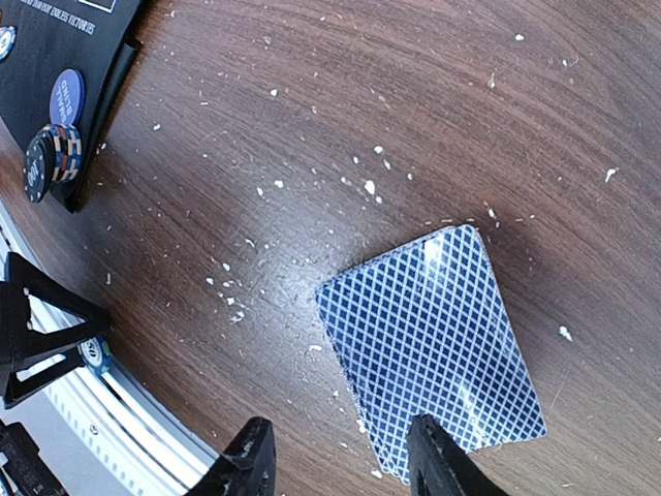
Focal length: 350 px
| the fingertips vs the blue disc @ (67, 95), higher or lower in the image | lower |
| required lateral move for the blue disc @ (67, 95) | left |
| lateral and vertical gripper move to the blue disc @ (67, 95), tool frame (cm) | left by 19 / up by 11 |
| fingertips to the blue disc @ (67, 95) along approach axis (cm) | 14 |
